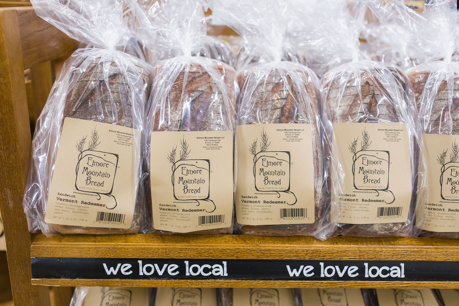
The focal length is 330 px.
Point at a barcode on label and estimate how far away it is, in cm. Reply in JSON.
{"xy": [110, 217], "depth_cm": 39.0}
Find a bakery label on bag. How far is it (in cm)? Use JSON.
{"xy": [94, 175], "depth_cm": 38.4}
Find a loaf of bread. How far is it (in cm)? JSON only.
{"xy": [105, 110], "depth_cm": 39.9}
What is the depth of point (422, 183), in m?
0.42
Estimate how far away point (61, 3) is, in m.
0.43
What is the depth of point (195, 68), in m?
0.42
